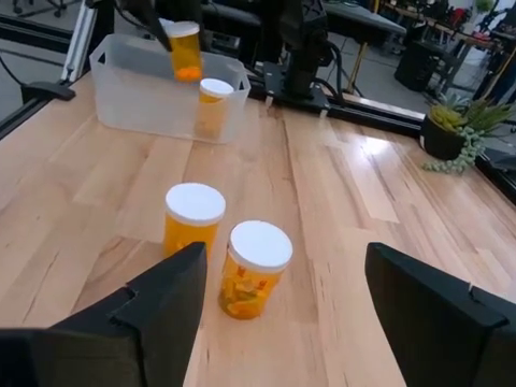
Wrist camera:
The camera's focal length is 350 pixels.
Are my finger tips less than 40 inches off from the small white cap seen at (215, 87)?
yes
